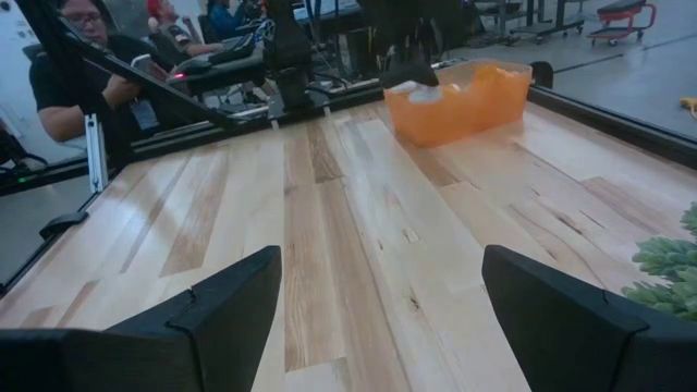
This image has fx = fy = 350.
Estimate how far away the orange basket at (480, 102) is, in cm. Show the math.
Real size ~ 19.9 cm
Edges: (394, 122), (530, 78)
Size in pixels = sqrt((530 - 394)**2 + (122 - 78)**2) = 143 px
Distance = focal length * real size / size in pixels = 350 * 19.9 / 143 = 48.7 cm
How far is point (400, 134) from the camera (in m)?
0.551
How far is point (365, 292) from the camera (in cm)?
28.9
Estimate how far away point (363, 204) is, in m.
0.402
